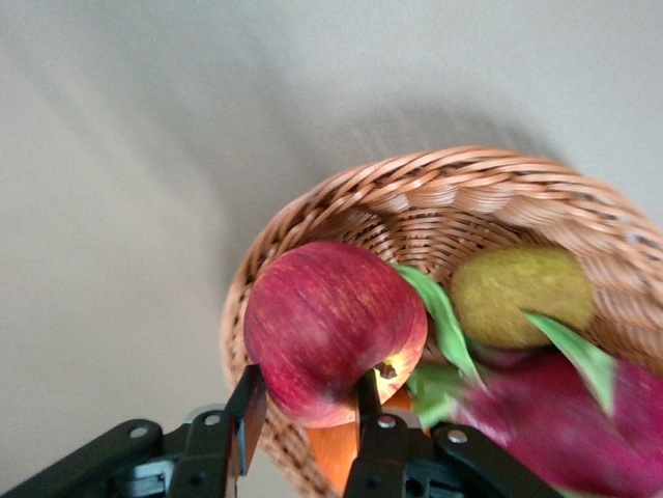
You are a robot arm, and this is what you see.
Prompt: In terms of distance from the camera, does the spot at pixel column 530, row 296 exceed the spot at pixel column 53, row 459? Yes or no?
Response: no

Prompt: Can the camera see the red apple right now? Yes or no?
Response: yes

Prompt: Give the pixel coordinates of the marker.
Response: This image doesn't seem to have a marker in it.

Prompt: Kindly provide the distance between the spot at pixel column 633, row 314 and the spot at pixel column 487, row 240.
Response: 7.6cm

